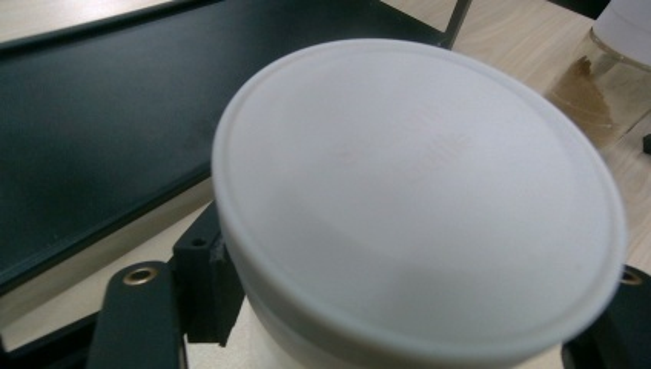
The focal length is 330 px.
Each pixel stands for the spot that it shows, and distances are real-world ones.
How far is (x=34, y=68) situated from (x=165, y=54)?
93 mm

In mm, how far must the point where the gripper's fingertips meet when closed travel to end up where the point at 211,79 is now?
201

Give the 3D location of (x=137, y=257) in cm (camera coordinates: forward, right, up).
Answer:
(16.9, -9.6, -3.7)

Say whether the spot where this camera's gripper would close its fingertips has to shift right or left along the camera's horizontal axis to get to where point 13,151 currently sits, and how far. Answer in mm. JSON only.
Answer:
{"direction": "left", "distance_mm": 199}

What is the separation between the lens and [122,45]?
0.282 m

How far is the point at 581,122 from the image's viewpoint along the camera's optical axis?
249 mm

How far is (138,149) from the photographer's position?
210 mm

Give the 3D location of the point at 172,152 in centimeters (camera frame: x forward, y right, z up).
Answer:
(21.1, -9.7, 2.0)

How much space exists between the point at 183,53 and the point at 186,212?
165 millimetres

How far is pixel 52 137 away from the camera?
21.0 cm

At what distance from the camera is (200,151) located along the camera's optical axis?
0.213m

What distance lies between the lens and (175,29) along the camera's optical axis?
306 millimetres

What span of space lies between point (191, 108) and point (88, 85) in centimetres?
8.2

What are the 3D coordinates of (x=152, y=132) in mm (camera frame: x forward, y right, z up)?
(220, -115, 34)

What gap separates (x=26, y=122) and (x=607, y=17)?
39.6 cm

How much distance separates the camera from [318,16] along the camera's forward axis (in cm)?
34.8

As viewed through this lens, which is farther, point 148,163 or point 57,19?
point 57,19

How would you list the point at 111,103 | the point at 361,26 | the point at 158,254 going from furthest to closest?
the point at 361,26, the point at 111,103, the point at 158,254

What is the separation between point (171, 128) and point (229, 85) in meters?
0.061

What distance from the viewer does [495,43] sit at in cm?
35.1

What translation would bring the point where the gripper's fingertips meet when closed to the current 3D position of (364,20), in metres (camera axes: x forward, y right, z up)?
(0.237, 0.031, 0.180)

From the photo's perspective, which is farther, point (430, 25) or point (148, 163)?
point (430, 25)

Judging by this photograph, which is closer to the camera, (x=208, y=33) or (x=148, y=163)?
(x=148, y=163)

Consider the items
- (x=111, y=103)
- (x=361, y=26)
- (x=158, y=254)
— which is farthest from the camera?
(x=361, y=26)

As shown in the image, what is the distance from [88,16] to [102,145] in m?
0.185

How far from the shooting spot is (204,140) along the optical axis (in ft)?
0.721
